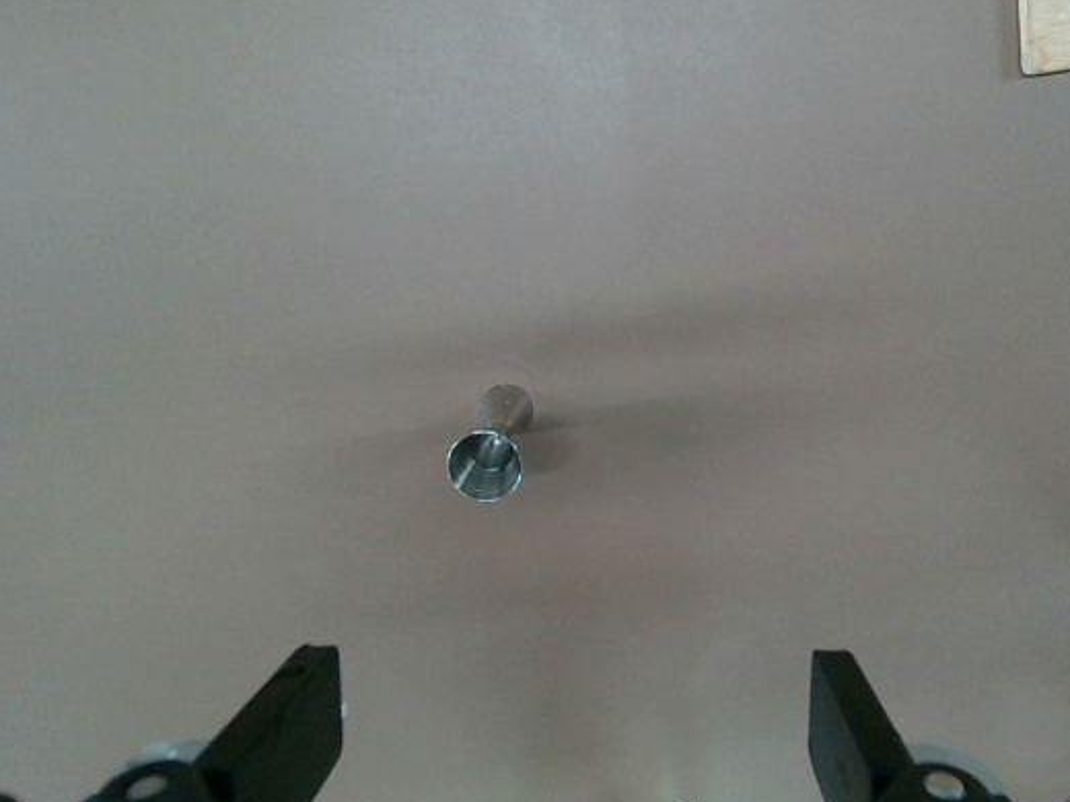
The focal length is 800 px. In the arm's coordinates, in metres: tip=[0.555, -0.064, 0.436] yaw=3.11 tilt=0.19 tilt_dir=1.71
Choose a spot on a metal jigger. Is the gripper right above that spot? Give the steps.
Metal jigger: at (484, 459)
Going straight down, the gripper lands at: (595, 280)
Offset right in the image ≈ -0.075 m
Offset up in the image ≈ -0.098 m
Image right, in the arm's axes = (cos(yaw), sin(yaw)) = (cos(3.11), sin(3.11)) = (-1.000, 0.032)
Image up, in the arm's axes = (-sin(yaw), cos(yaw)) = (-0.032, -1.000)
Move = offset right × image right + offset up × image up = -0.075 × (-1.000, 0.032) + (-0.098) × (-0.032, -1.000) = (0.078, 0.096) m
New position = tip + move = (0.555, -0.064) + (0.078, 0.096) = (0.633, 0.032) m
Length of the move = √(0.078² + 0.096²) = 0.124 m
Lined up (within 0.02 m)? 0.124 ≥ 0.02, so no
